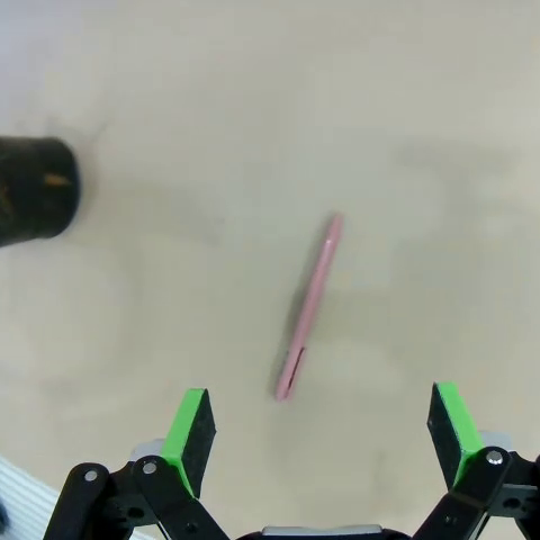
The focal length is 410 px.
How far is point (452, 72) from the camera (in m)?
0.237
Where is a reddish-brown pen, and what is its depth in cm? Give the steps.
Position in the image: (309, 306)
Edges: (280, 400), (338, 215)
Span in the image = sqrt((338 - 280)**2 + (400 - 215)**2) = 194 px
Actual span ~ 13.9 cm
Distance from the camera = focal length * actual span / span in the image = 410 * 13.9 / 194 = 29.4 cm
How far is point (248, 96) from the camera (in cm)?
25.0
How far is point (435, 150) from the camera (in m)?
0.250
